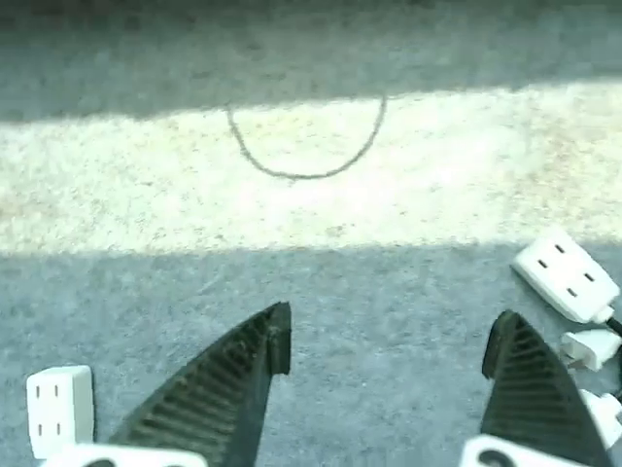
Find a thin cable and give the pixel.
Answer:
(305, 177)

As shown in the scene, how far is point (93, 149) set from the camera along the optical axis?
0.26 metres

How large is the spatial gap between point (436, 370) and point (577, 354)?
0.249ft

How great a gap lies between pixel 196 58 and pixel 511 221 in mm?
204

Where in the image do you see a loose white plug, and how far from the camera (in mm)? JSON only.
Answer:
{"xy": [591, 345], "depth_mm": 234}

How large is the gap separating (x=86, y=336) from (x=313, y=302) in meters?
0.14

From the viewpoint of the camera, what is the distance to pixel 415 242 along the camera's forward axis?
0.25 metres

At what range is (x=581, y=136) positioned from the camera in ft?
0.81

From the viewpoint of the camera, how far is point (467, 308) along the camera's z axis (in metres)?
0.25

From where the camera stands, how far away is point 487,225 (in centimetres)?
25.0

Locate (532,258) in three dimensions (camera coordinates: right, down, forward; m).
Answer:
(0.111, 0.013, 0.232)

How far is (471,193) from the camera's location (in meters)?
0.25

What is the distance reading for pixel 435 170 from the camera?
0.25m

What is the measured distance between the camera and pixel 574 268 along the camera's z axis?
22.9cm

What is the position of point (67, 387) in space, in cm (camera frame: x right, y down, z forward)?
(-14.2, 8.6, 24.6)

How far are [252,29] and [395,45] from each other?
83 millimetres
